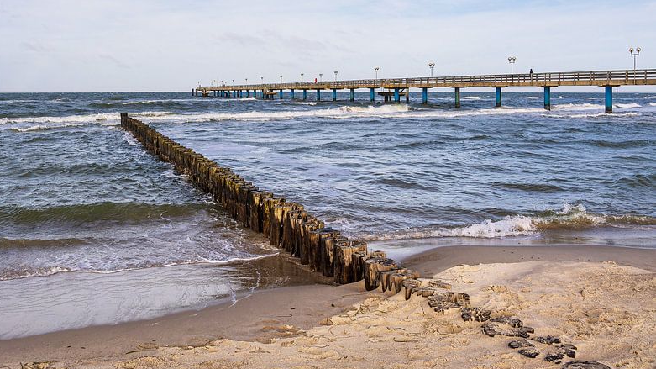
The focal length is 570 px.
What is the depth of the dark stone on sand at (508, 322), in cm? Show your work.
Edges: (491, 318), (523, 326)
Real span: about 32.5 cm
Apparent span = sqrt((523 - 491)^2 + (326 - 318)^2) = 33 px
Distance from the camera = focal length * real span / apparent span = 570 * 32.5 / 33 = 561.4 cm
